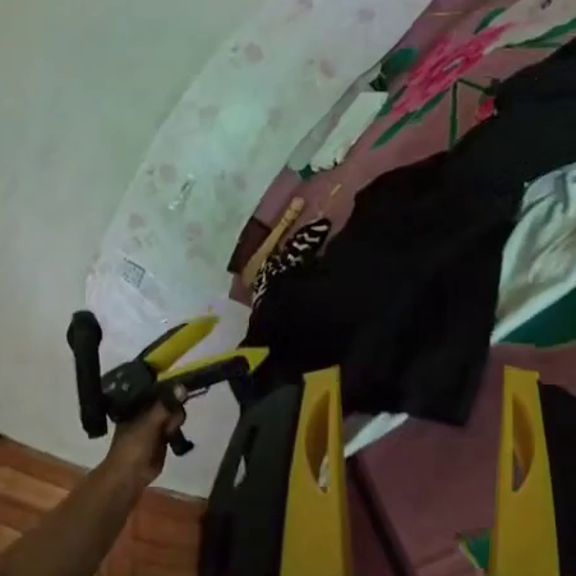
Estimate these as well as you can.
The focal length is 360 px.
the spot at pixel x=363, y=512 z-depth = 27.7cm
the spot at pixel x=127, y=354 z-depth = 175.8cm
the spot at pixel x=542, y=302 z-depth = 22.9cm
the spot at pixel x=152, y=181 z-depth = 146.8cm
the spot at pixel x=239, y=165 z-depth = 146.9cm
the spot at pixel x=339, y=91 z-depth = 138.1cm
